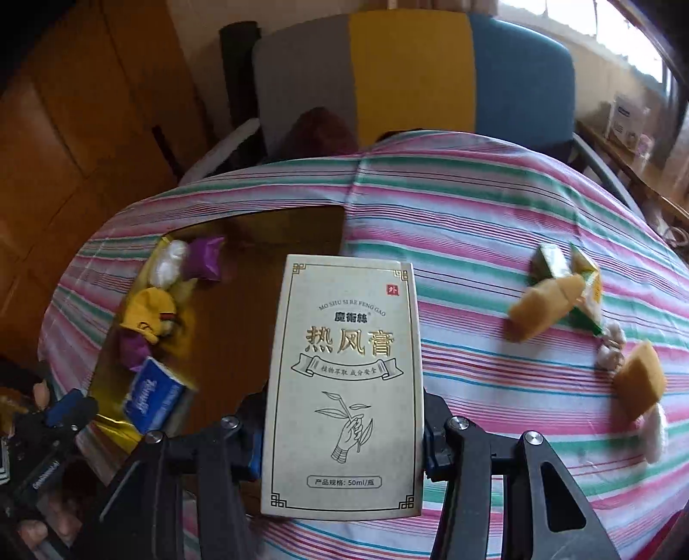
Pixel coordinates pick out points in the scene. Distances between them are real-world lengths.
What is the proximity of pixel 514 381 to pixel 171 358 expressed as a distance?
354 mm

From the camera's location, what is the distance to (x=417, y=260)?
27.3cm

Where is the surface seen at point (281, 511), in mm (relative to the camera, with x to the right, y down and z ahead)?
(-20, 70, 66)

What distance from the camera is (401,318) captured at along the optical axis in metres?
0.101

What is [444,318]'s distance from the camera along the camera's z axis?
23.3 cm

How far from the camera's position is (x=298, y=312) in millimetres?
102

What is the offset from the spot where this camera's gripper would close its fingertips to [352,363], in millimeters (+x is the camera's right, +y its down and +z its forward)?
(2, -14, -36)

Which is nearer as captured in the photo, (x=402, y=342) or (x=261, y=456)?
(x=261, y=456)

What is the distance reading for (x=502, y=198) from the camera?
304 mm

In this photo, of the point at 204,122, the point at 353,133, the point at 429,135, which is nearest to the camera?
the point at 429,135

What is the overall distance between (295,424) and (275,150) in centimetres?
104.0

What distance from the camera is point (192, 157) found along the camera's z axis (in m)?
1.007

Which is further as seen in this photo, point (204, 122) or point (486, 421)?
point (204, 122)

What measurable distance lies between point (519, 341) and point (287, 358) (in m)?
0.221

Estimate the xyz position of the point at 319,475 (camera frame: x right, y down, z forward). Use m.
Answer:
(-0.008, 0.057, 0.073)

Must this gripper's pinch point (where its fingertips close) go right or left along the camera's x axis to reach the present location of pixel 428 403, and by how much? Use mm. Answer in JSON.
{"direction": "right", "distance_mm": 33}

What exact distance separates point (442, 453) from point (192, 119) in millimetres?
1505

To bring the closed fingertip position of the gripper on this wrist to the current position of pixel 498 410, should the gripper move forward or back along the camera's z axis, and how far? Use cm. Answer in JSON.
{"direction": "forward", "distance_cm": 5.0}

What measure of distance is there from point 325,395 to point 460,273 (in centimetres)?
22.4

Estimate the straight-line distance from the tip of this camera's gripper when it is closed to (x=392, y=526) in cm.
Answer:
13.5

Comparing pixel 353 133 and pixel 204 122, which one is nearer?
pixel 353 133

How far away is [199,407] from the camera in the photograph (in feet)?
0.714

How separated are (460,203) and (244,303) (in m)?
0.302

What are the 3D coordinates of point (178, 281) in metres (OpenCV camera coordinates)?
(-0.220, -0.027, 0.307)

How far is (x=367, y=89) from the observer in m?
0.629

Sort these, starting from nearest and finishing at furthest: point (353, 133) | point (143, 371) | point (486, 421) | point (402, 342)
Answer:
point (402, 342), point (486, 421), point (143, 371), point (353, 133)

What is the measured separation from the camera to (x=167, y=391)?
0.676 feet
